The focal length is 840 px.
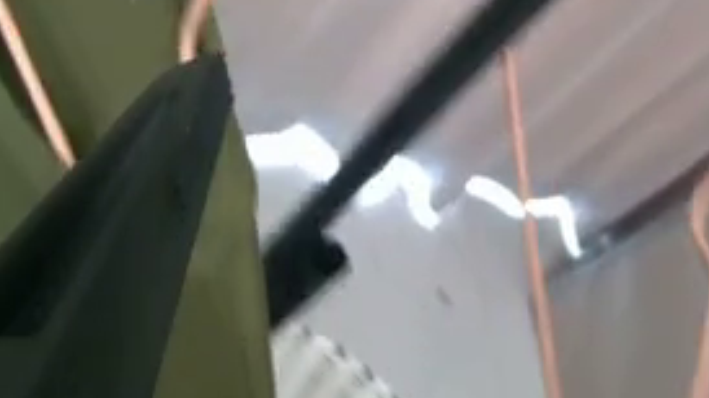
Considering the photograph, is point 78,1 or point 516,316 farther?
point 516,316

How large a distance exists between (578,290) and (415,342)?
1.124 feet

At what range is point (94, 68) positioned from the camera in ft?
0.869

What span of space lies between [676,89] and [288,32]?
68.1cm

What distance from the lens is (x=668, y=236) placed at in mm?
1430

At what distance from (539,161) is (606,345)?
1.160ft

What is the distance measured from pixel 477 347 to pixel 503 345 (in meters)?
0.062

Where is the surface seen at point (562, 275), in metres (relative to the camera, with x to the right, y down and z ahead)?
(0.408, 0.148, 1.618)

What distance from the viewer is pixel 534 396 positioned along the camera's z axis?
1527 millimetres

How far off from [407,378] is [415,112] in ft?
3.500

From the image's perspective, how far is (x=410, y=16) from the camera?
1241 millimetres

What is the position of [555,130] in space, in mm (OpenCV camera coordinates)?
(364, -123, 1483)

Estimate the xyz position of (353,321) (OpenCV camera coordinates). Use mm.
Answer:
(4, 197, 1413)

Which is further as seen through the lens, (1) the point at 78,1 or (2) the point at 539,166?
(2) the point at 539,166

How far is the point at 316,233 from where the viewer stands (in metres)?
0.480

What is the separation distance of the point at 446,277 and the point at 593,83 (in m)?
0.453

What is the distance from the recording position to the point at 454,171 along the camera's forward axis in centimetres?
157.5

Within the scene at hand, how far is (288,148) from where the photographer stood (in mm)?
1490

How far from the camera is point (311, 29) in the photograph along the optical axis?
1245 mm

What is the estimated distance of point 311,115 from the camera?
1428 mm
